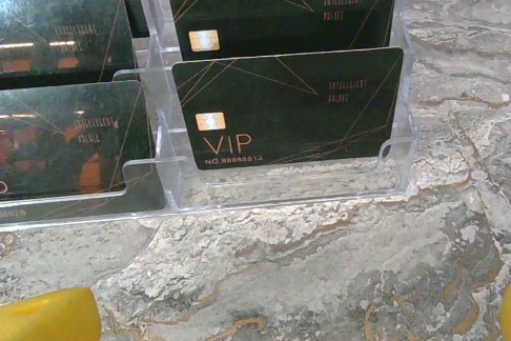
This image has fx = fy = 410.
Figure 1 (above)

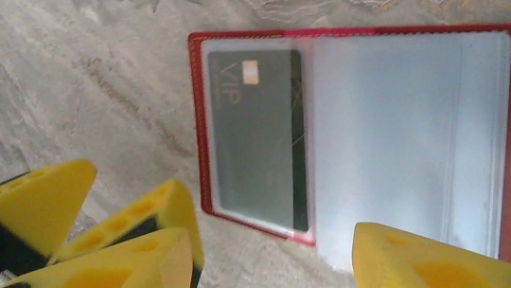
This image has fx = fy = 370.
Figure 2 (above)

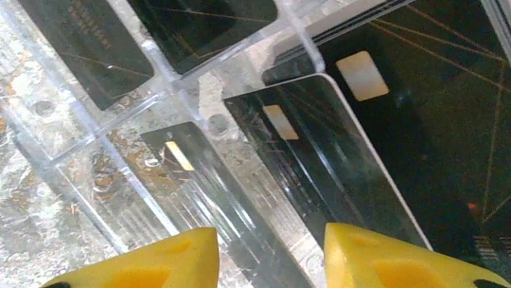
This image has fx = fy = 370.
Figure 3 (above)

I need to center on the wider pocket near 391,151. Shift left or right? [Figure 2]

Right.

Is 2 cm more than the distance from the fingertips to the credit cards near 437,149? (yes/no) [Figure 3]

No.

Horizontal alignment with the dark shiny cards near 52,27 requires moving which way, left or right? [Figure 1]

Left.

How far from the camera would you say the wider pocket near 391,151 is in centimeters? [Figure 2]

14.4 cm.

